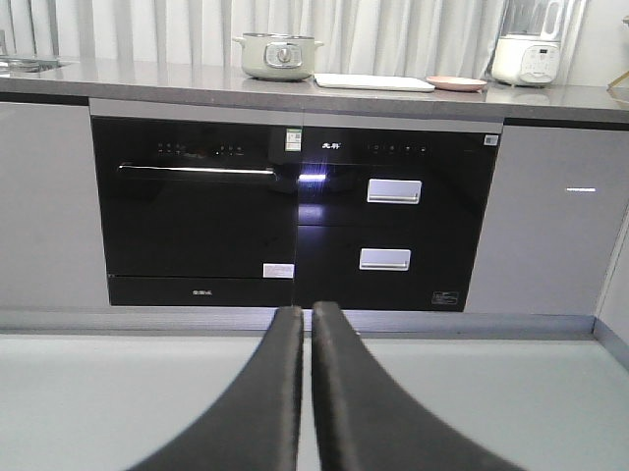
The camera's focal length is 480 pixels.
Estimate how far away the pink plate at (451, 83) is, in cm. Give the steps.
True size ≈ 17.8 cm
Edge pixels: (427, 82), (483, 85)
Apparent size = sqrt((483 - 427)^2 + (85 - 82)^2) = 56 px
Distance from the camera = focal length * true size / apparent size = 480 * 17.8 / 56 = 152.6 cm
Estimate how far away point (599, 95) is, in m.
1.69
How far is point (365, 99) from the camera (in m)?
1.37
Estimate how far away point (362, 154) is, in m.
1.45
